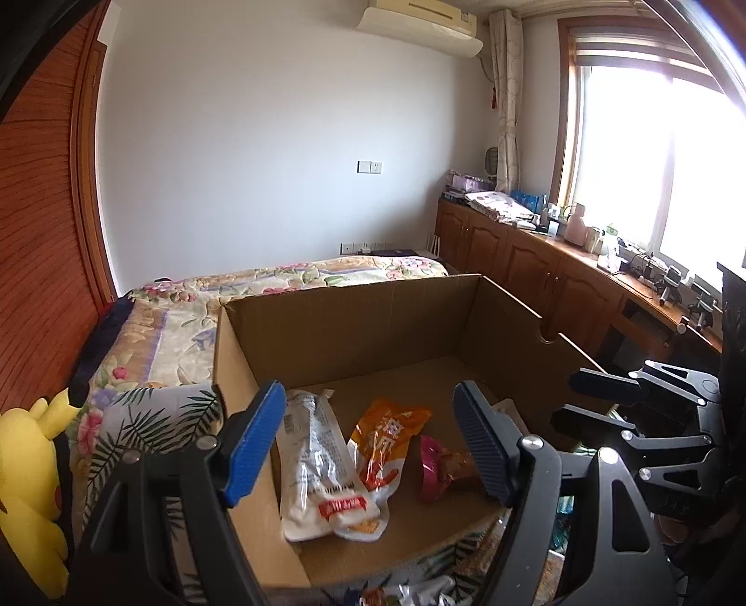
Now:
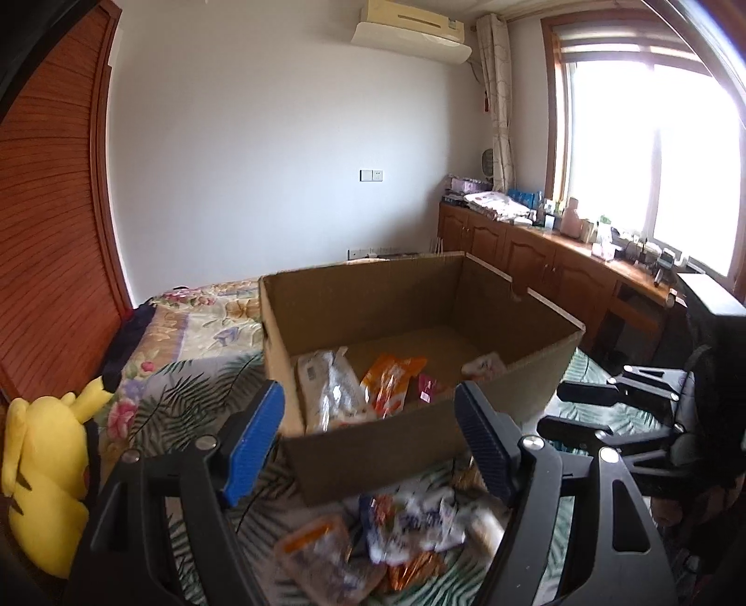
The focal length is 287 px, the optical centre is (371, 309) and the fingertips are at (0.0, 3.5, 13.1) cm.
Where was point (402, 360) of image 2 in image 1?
[400, 412]
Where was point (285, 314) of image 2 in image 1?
[256, 346]
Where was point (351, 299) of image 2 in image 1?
[341, 330]
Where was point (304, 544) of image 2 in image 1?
out of view
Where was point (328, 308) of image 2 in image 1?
[311, 340]
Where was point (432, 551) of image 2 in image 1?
out of view
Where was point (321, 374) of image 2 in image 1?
[300, 427]
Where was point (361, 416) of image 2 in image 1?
[348, 492]
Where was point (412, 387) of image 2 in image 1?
[413, 450]
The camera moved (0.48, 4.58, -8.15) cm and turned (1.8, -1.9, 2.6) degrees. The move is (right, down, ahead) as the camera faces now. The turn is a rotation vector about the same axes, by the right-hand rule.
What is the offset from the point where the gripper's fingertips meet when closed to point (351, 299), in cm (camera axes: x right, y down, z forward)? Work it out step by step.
In image 1: (341, 330)
Lens distortion: small
Corrected for the turn = (341, 330) rotated by (-1.8, 1.9, -2.6) degrees = (352, 340)
Shift in y = 340 - 299 = 41 px
Pixels from centre = 340 - 309 = 31 px
Depth = (focal length * move down - pixels from centre * move ahead) / shift = (287 * 4.58 - 31 * (-8.15)) / 41 = (1314.46 - (-252.65)) / 41 = 1567.11 / 41 = 38.2 cm
Right of the camera = (x - centre x) * depth / focal length = (351 - 371) * 38.2 / 287 = -2.7 cm
Down from the camera = (y - centre y) * depth / focal length = (299 - 309) * 38.2 / 287 = -1.3 cm
From the fingertips = (right, down, depth) - fingertips = (-2.7, -1.3, 38.2) - (0.0, 3.5, 13.1) = (-2.7, -4.8, 25.1) cm
Is that point where the fingertips would close? no
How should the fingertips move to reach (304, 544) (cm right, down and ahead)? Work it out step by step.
In image 1: out of view, so can't triangulate
Estimated depth ~ 16.3 cm
Right of the camera ~ -5.2 cm
Down from the camera ~ 18.4 cm
From the fingertips = (right, down, depth) - fingertips = (-5.2, 18.4, 16.3) - (0.0, 3.5, 13.1) = (-5.2, 14.9, 3.2) cm
Is that point where the fingertips would close? no
